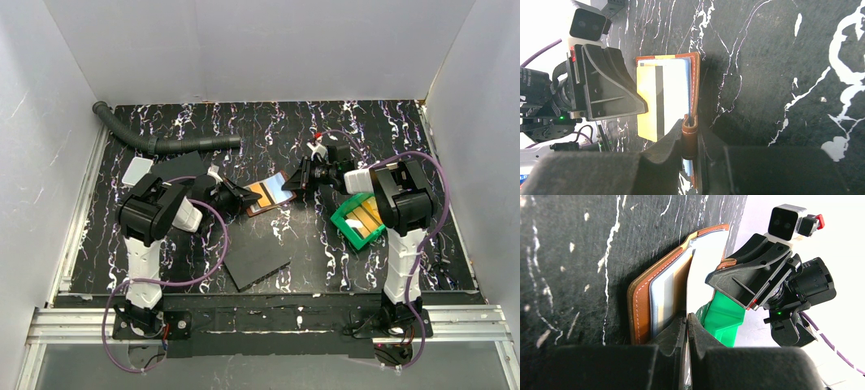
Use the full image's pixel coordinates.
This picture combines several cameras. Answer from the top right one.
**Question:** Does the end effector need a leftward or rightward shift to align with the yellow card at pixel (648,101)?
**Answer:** Left.

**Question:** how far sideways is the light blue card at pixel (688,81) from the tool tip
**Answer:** Right: 0.4 cm.

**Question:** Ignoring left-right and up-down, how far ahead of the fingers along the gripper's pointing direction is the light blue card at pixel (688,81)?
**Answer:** Around 2.1 cm.

